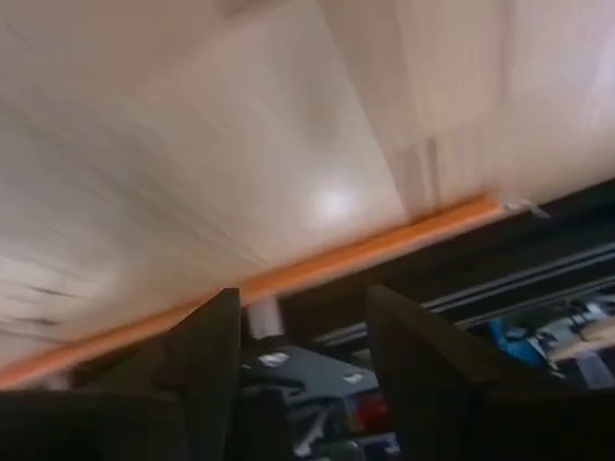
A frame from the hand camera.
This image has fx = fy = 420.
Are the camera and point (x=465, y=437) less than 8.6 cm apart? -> yep
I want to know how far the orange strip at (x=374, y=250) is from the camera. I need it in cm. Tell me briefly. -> Somewhere near 14.7 cm.
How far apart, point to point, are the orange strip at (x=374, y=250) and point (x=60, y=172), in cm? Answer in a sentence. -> It's about 10.0 cm.
